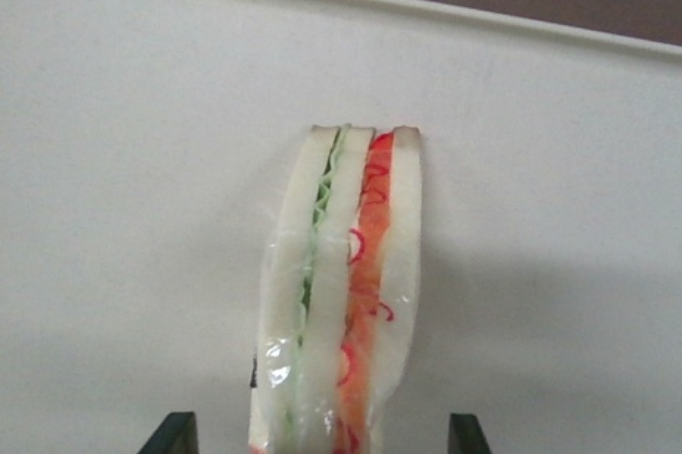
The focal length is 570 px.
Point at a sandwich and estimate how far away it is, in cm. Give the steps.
Location: (337, 331)
Endpoints: (260, 322), (412, 335)
Apparent size = sqrt((412 - 260)^2 + (335 - 322)^2) = 153 px
Physical size: about 4.7 cm
Distance = focal length * physical size / apparent size = 570 * 4.7 / 153 = 17.5 cm
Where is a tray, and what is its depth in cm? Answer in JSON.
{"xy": [71, 182], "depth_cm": 24.0}
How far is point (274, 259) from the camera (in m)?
0.176
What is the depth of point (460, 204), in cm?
23.9
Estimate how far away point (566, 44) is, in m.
0.227
